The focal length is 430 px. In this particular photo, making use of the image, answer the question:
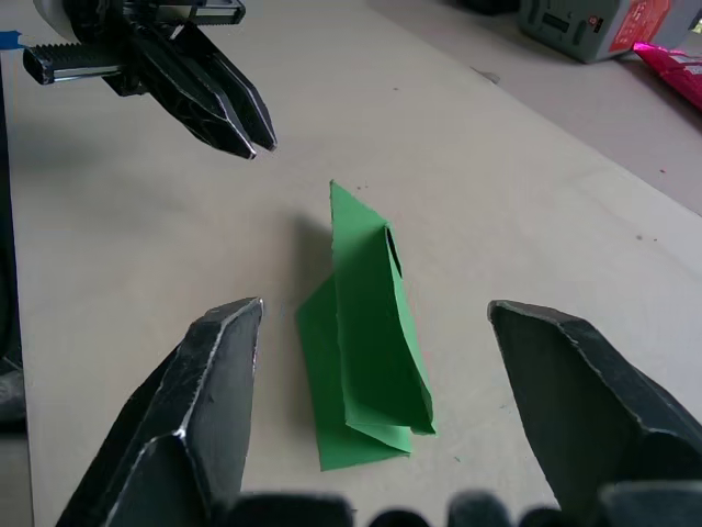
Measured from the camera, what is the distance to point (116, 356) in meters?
0.182

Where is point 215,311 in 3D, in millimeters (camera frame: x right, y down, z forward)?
(-29, 11, 93)

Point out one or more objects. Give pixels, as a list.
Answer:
- paper (366, 328)

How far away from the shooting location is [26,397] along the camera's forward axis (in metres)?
0.167

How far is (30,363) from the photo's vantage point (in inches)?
6.99

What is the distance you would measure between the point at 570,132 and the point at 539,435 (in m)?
0.328

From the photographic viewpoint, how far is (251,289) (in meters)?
0.214

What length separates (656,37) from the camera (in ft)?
1.539

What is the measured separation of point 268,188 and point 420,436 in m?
0.171

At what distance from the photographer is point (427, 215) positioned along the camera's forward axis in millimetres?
260

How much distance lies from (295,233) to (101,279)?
0.329ft

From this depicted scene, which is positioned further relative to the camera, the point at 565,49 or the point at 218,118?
the point at 565,49

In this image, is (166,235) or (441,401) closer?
(441,401)

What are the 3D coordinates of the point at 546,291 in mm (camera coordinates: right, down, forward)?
(102, 15, 225)

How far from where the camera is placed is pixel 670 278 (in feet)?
0.783

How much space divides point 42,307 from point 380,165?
8.16 inches

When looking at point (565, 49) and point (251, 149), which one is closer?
point (251, 149)

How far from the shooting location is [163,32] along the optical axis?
0.202m
